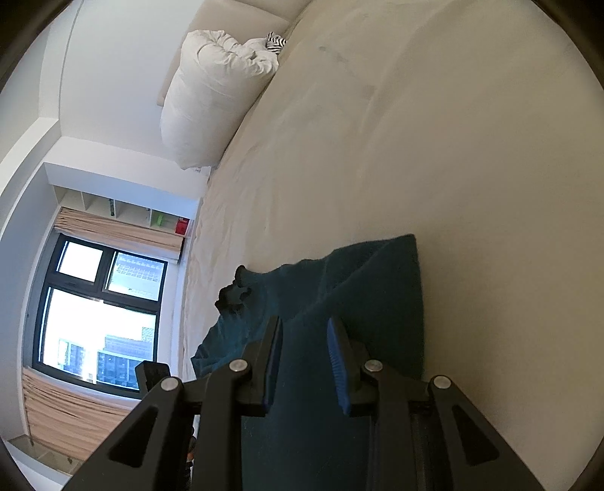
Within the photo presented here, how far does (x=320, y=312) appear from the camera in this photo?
15.3 centimetres

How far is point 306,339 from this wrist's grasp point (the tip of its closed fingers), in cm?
3.3

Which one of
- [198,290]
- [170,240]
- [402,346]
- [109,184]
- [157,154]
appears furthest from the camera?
[170,240]

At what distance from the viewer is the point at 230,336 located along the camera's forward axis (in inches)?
12.31

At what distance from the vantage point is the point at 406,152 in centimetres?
13.3

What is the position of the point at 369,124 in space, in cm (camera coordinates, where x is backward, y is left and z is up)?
(-17.0, -5.8, 11.8)

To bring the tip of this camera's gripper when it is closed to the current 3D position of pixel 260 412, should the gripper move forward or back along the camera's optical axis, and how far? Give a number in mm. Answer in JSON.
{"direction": "back", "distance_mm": 63}

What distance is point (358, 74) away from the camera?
19.8 centimetres

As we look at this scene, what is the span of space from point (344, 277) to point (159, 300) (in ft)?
8.063

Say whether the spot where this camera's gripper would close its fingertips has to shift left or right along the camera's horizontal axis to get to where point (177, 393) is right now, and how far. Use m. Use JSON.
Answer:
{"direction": "left", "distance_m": 0.043}

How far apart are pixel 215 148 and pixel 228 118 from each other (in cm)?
17.4

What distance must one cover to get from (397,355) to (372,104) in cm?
20.1

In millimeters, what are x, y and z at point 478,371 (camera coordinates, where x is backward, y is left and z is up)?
(-71, -77, -48)

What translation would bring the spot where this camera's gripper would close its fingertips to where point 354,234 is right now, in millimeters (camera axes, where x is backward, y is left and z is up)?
(-32, -36, 55)

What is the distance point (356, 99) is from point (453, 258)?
0.189 m

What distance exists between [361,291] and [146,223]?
2505 mm

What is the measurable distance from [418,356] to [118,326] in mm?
2538

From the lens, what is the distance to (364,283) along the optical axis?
132mm

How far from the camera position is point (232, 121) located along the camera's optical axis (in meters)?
0.818

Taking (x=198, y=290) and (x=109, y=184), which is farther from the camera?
(x=109, y=184)

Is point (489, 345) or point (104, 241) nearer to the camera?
point (489, 345)

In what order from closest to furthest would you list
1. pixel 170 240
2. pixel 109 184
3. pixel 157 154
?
pixel 109 184
pixel 157 154
pixel 170 240

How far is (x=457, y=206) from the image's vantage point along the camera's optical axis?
0.098 m

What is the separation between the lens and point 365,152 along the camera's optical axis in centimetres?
16.8

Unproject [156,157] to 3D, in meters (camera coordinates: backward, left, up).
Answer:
(-1.664, 1.321, 0.936)

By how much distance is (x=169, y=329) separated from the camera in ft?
6.552

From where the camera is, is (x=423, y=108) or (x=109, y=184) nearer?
(x=423, y=108)
